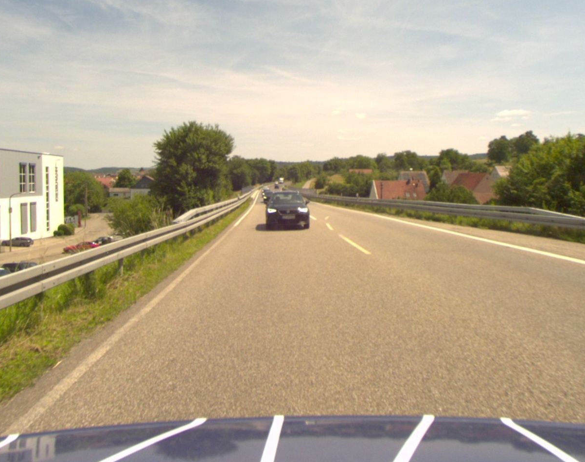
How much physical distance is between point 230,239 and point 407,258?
6.72 meters

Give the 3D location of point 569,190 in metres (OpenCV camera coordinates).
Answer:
(14.86, -2.26, 24.20)

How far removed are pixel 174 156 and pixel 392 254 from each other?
127ft

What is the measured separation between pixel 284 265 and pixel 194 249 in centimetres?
341

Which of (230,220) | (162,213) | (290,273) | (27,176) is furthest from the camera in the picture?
(27,176)

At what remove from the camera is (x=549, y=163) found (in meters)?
28.4

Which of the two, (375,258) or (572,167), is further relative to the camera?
(572,167)

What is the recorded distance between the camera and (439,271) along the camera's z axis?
29.2 ft

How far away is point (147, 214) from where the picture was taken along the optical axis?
136 feet

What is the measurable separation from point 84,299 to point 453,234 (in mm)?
12905

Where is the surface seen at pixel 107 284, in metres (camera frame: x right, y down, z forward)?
(-2.75, 0.78, 6.53)

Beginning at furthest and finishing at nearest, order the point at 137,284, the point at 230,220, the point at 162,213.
the point at 162,213 → the point at 230,220 → the point at 137,284

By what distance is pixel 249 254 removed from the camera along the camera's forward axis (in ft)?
38.6

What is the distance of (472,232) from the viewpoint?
55.5 feet

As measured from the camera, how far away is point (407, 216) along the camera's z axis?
25.8 m

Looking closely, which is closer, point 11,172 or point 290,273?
point 290,273

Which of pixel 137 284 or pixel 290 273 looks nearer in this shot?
pixel 137 284

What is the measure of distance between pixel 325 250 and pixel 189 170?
35.0 metres

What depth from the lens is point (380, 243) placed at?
13.4m

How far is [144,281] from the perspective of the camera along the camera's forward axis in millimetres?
8187

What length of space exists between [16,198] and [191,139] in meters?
45.7

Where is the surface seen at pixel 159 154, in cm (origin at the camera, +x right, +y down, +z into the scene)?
(-1531, -884, 4961)

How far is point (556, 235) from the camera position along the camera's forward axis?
1511 cm
